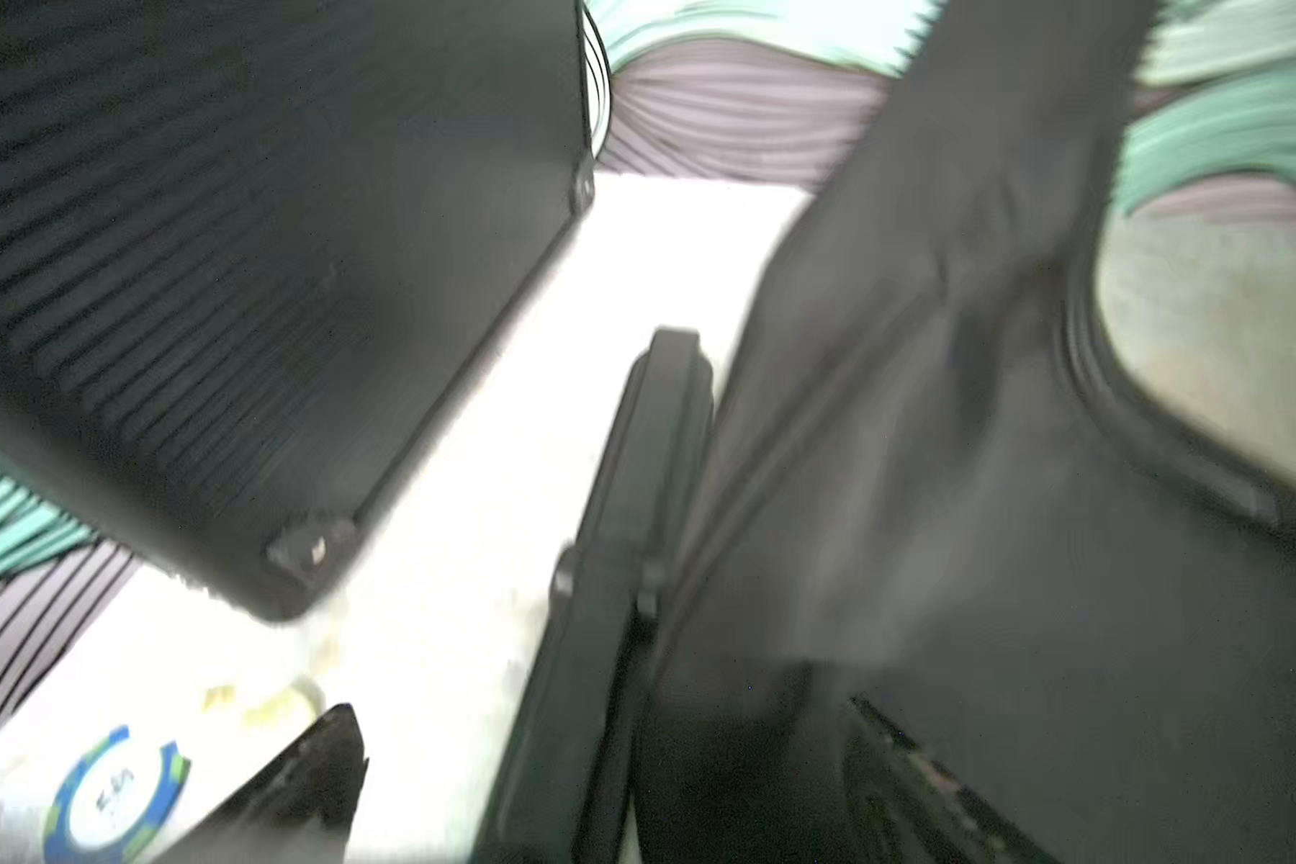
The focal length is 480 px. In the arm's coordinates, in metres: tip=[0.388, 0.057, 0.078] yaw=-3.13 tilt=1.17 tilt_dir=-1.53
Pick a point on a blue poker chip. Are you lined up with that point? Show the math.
Blue poker chip: pixel (122, 787)
Going straight down, the gripper lands at: (611, 766)
Gap right in the picture ≈ -0.163 m
Gap up in the picture ≈ -0.002 m
Picture right, in the arm's axes = (cos(yaw), sin(yaw)) = (cos(-3.13), sin(-3.13)) = (-1.000, -0.012)
Picture up, in the arm's axes = (-sin(yaw), cos(yaw)) = (0.012, -1.000)
Move = gap right × picture right + gap up × picture up = -0.163 × (-1.000, -0.012) + (-0.002) × (0.012, -1.000) = (0.163, 0.004) m
New position = tip + move = (0.388, 0.057) + (0.163, 0.004) = (0.551, 0.061) m
Distance to move = √(0.163² + 0.004²) = 0.163 m
Lined up (within 0.02 m)? 0.163 ≥ 0.02, so no
